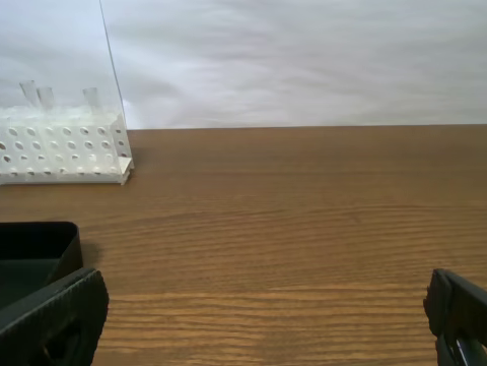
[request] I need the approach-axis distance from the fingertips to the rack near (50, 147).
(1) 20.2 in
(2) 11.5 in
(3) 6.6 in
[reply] 2
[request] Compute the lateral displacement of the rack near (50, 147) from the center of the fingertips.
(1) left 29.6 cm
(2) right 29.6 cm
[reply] 1
